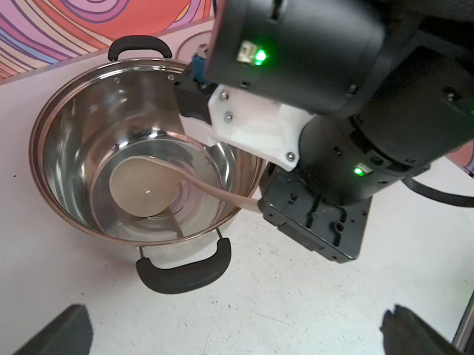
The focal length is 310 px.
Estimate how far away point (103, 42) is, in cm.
63.2
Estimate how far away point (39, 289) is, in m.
0.34
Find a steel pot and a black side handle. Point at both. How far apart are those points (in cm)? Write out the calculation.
Steel pot: pixel (109, 117), depth ≈ 42.1 cm
Black side handle: pixel (137, 40), depth ≈ 44.2 cm
Offset in the image plane ≈ 11.0 cm
Depth offset = 44.2 - 42.1 = 2.1 cm
Straight-line distance = √(offset in the image plane² + depth offset²) = √(11.0² + 2.1²) = 11.2 cm
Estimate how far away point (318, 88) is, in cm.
10.6
